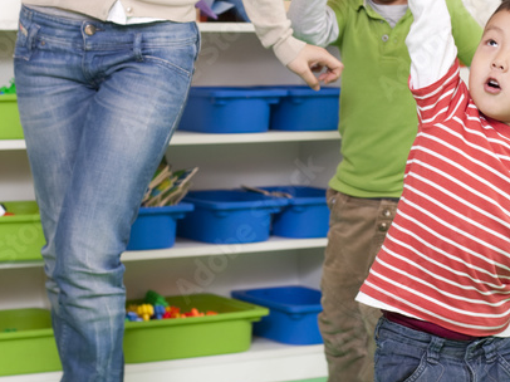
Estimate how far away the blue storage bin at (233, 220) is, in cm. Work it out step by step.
Edges: (183, 201), (289, 201)
Real size ≈ 26.6 cm
Apparent size = 289 - 183 = 106 px
Focal length ≈ 1310 px
Depth = focal length · real size / apparent size = 1310 · 26.6 / 106 = 328.7 cm
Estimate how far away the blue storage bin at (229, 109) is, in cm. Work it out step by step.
Edges: (185, 103), (276, 103)
Real size ≈ 23.0 cm
Apparent size = 276 - 185 = 91 px
Depth = focal length · real size / apparent size = 1310 · 23.0 / 91 = 331.1 cm
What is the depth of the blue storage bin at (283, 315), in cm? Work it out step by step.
Edges: (231, 295), (321, 295)
Real size ≈ 23.2 cm
Apparent size = 321 - 231 = 90 px
Depth = focal length · real size / apparent size = 1310 · 23.2 / 90 = 337.7 cm
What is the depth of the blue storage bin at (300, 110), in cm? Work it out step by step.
Edges: (271, 109), (338, 108)
Real size ≈ 17.7 cm
Apparent size = √((338 - 271)² + (109 - 108)²) = 67 px
Depth = focal length · real size / apparent size = 1310 · 17.7 / 67 = 346.1 cm
